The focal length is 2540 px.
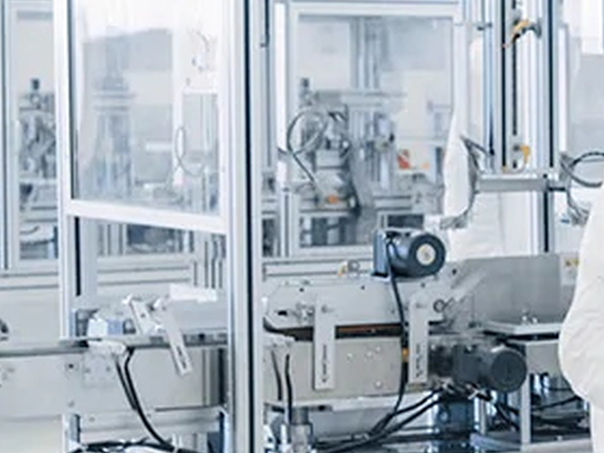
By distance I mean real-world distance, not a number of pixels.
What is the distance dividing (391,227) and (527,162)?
2688 mm

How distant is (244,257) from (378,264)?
0.28 m

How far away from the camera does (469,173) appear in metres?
4.40

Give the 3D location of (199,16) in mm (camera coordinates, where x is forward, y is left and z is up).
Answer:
(4214, 163, 342)

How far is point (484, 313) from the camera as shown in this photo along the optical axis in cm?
432

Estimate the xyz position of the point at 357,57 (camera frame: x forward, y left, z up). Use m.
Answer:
(8.10, -0.17, 0.53)

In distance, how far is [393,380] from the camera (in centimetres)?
419

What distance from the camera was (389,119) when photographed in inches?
304

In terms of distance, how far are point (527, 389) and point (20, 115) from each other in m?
4.10

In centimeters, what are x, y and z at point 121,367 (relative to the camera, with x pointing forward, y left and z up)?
(405, 27, -22)

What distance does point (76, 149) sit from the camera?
4801mm

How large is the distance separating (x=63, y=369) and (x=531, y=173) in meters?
0.88

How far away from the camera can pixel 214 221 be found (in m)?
4.14

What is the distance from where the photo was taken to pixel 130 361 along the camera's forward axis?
407 cm

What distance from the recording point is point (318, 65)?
29.2ft

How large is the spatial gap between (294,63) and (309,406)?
14.0 ft

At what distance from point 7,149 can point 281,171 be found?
2.31 m

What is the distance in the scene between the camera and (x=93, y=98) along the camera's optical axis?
4747 mm
